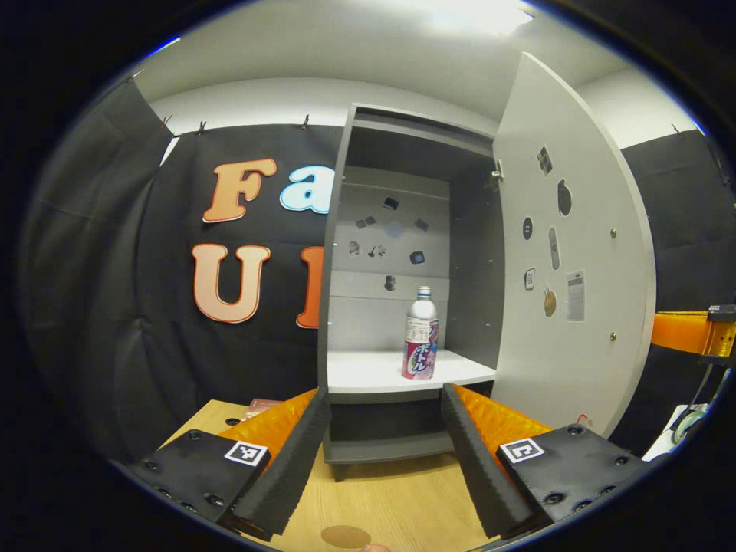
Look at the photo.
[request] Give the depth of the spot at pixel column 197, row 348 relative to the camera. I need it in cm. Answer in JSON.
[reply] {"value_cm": 75}
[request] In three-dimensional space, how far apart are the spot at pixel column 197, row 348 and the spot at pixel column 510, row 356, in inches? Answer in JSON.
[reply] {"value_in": 40}
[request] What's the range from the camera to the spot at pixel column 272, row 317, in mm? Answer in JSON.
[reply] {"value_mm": 785}
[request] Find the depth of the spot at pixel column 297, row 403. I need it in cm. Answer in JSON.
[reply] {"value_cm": 12}
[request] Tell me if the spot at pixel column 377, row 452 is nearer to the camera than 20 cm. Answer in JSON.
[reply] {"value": false}
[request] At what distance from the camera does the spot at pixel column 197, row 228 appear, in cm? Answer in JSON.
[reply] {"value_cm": 77}
